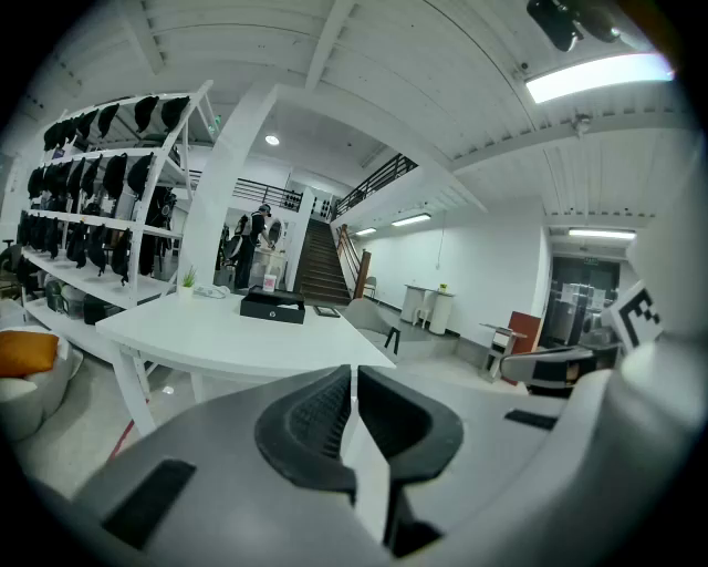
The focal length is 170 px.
### Depth to the surface at (377,132), please.
About 1.52 m from the camera.

### Tell me how far into the scene the surface at (340,360) sits, measured from the camera.
Roughly 0.42 m from the viewpoint.

### In three-dimensional space, how far apart are the surface at (377,132) and the surface at (414,256)?
Around 3.04 m.

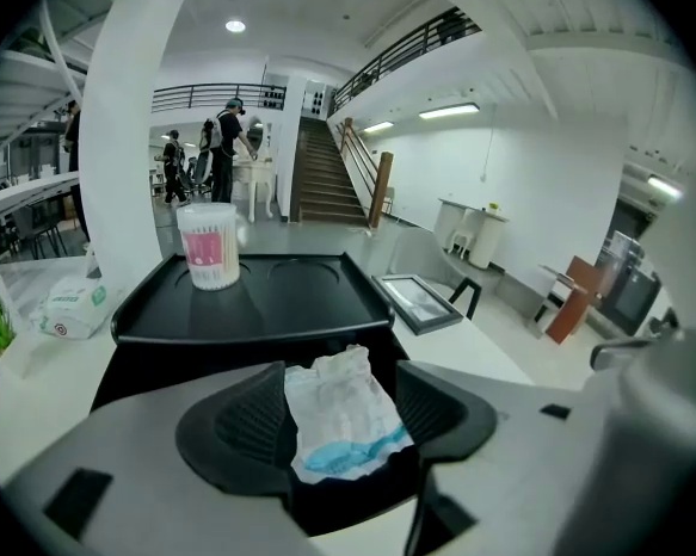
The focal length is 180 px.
### Depth to the surface at (507,263), please.
About 2.16 m from the camera.

### Tell me how far into the scene the surface at (393,222) sits, measured from the camera.
Roughly 3.83 m from the viewpoint.

### In three-dimensional space, how far apart are the surface at (333,402) and the surface at (404,270)?
Around 0.84 m.

